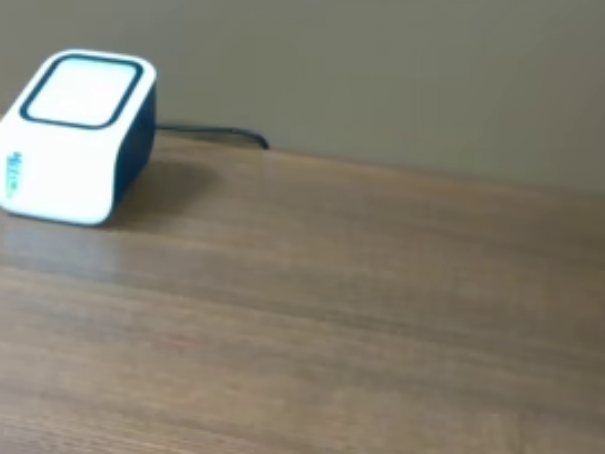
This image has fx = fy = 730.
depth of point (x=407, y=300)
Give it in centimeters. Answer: 45.8 centimeters
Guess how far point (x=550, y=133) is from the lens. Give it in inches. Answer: 23.1 inches
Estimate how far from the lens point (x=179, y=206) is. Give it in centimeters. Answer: 54.0 centimeters
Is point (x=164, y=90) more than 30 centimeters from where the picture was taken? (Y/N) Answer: Y
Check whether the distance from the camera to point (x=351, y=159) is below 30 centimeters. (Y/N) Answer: N
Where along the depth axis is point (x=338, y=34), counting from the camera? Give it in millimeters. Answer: 578 millimeters
